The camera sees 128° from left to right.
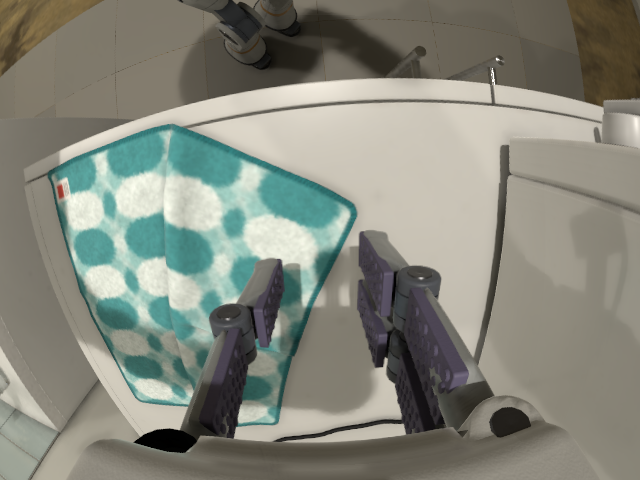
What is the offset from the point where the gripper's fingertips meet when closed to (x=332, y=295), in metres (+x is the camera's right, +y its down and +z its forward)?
(0.010, 0.025, 0.117)

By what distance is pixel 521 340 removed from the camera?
0.185 metres

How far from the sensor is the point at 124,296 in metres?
0.245

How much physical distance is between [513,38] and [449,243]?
4.298 ft

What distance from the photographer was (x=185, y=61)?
89.5 centimetres

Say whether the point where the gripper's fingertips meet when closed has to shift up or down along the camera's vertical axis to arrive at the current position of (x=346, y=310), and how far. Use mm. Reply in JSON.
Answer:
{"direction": "down", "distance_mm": 40}

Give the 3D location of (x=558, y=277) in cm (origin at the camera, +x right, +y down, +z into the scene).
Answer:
(15.9, 2.5, 14.4)

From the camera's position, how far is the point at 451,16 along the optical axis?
2.725 feet

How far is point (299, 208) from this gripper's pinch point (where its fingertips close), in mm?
101

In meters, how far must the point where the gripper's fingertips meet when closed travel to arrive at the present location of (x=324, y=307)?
0.126

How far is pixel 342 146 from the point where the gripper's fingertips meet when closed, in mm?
121

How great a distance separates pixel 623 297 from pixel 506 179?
0.493ft

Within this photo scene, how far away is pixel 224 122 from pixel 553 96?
30.0cm

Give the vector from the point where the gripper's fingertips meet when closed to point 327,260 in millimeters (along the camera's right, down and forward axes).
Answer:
(5, -6, 103)

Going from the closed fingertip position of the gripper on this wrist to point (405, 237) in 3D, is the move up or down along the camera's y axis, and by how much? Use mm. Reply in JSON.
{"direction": "up", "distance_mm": 25}

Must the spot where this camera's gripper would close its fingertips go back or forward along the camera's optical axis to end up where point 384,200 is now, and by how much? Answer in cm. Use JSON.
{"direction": "forward", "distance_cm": 9.0}

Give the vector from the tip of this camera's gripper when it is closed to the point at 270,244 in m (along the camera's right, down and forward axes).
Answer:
(-0.040, -0.019, 0.099)

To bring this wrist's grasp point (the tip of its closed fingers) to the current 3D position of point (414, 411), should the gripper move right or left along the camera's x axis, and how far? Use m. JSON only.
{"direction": "right", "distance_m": 0.027}

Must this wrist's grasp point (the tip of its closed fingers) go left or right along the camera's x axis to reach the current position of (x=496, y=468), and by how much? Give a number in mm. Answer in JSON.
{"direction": "right", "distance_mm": 23}

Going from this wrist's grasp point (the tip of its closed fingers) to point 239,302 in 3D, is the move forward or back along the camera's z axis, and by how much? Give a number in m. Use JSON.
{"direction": "back", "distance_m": 0.026}
